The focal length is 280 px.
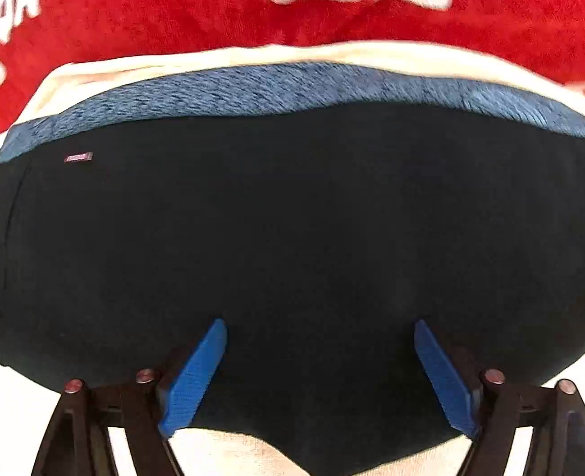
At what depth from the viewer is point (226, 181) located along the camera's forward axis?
0.132m

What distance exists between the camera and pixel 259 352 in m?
0.121

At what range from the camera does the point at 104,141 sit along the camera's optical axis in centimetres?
14.2

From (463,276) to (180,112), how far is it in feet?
0.604

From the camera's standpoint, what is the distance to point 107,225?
0.127 metres

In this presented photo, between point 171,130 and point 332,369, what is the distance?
15.5 centimetres

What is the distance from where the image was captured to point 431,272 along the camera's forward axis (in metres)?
0.125

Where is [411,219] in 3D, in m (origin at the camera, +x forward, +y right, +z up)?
(0.124, 0.057, 0.009)

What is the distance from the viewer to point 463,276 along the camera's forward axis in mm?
122

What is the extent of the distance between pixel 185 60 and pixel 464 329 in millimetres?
260

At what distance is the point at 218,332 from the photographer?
11.3 cm

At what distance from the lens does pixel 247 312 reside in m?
0.123

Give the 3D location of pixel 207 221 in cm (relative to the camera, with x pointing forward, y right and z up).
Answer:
(12.7, -4.0, 0.8)

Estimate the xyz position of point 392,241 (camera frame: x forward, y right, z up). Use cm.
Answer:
(12.5, 4.7, -0.2)

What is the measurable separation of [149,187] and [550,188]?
25.1 cm

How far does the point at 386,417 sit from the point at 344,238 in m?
0.092

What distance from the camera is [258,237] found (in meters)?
0.124

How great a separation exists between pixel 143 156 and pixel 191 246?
0.065 meters
